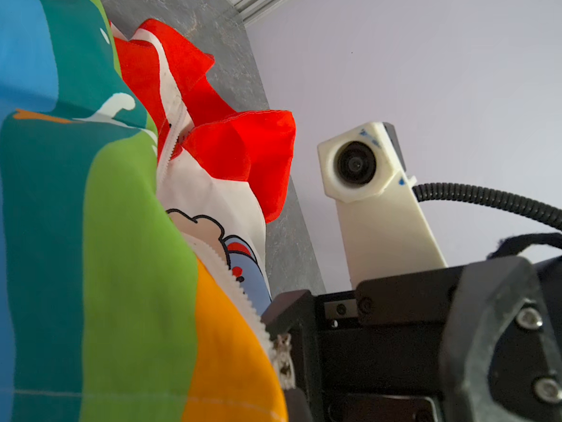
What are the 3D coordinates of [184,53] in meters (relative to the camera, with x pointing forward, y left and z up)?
(0.304, 0.090, 0.136)

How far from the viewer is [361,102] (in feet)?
2.283

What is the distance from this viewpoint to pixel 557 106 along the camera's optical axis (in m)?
0.594

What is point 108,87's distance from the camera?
16.7 cm

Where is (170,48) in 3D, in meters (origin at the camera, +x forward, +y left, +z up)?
(0.286, 0.098, 0.133)

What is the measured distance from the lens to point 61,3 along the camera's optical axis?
0.535ft

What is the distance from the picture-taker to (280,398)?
71mm

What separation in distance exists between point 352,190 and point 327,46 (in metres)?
0.631

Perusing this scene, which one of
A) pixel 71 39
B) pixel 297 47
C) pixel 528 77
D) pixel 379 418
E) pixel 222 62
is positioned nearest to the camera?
pixel 379 418

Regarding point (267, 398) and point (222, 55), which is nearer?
point (267, 398)

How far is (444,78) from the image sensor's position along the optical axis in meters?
0.645

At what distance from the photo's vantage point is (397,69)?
0.670 meters

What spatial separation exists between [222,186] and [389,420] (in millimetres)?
262

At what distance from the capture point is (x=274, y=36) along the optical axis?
0.736m

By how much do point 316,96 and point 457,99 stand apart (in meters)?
0.275

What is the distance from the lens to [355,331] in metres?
0.155

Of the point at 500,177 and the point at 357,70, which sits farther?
the point at 357,70

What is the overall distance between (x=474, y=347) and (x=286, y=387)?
1.89 inches

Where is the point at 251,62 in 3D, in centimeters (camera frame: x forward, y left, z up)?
(67.8, 6.3, 28.6)

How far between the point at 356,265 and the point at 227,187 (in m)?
0.216

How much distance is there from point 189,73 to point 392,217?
242 millimetres

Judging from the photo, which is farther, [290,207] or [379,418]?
[290,207]

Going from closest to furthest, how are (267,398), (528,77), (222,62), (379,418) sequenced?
(267,398)
(379,418)
(222,62)
(528,77)
